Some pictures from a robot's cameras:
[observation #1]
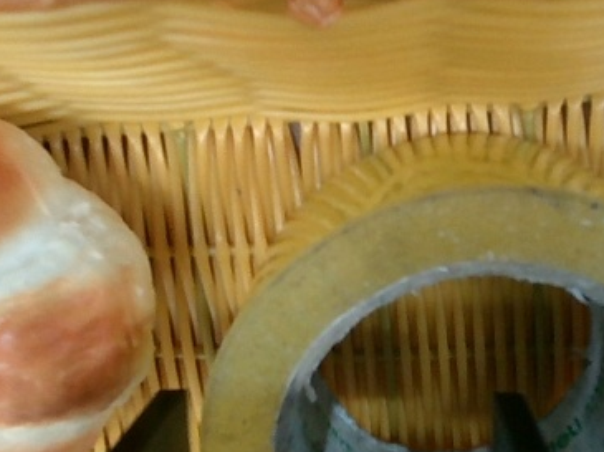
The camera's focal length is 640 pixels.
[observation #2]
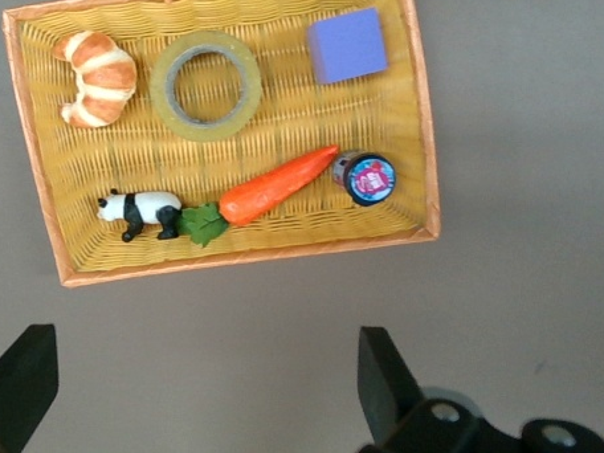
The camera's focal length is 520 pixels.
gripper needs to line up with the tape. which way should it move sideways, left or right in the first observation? right
